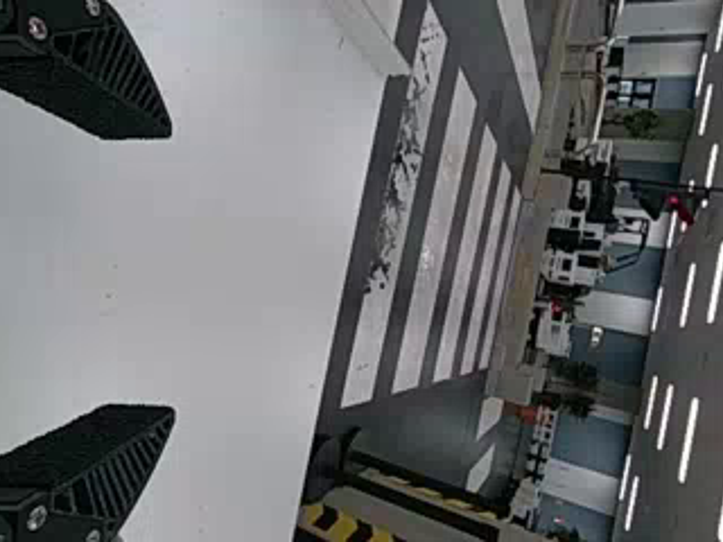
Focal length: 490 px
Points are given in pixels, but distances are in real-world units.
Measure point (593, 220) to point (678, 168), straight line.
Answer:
Approx. 562 cm.
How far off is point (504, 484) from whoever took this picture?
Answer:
Approx. 1095 cm.
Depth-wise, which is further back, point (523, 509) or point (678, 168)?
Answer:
Point (678, 168).
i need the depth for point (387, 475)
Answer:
Approx. 272 cm.
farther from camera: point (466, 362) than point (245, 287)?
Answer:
Yes.
